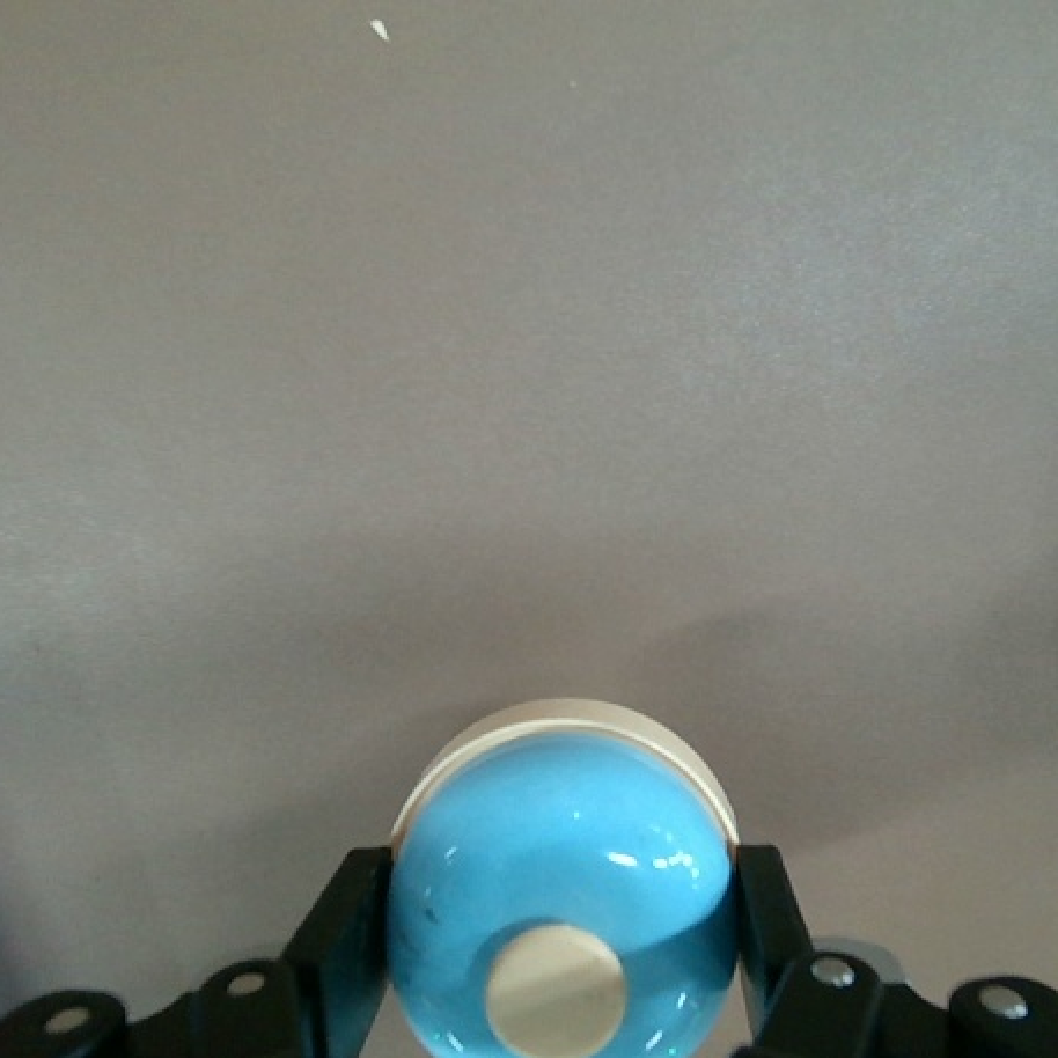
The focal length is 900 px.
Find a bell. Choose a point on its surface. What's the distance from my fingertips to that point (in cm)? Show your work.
Where the fingertips would meet: at (562, 885), depth ≈ 16.4 cm
Bell: at (559, 929), depth ≈ 11.9 cm
Forward = object depth − fingertip depth = 11.9 − 16.4 = -4.5 cm
Right of the fingertips ≈ 0.3 cm
Down from the fingertips ≈ -1.0 cm
Total distance = √(forward² + right² + down²) = √((-4.5)² + 0.3² + (-1.0)²) = 4.6 cm
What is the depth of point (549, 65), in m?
0.207
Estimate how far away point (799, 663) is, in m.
0.223
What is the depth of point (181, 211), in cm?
20.9
